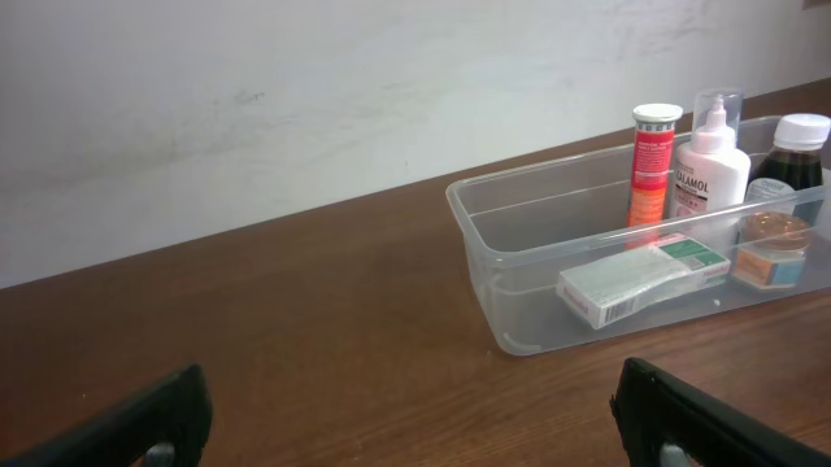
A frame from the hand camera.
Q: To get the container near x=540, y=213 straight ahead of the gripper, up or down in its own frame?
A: Move down.
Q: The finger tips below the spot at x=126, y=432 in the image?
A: No.
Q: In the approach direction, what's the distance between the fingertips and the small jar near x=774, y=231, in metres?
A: Roughly 0.192 metres ahead of the tips.
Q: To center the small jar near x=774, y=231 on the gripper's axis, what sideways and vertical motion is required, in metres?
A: Shift 0.249 metres to the right and 0.054 metres down.
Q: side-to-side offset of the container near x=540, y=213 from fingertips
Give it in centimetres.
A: I'd say 11.7 centimetres to the right.
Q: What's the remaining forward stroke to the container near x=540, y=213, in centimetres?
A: Approx. 29.5 centimetres.
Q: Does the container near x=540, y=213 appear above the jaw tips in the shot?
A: Yes.
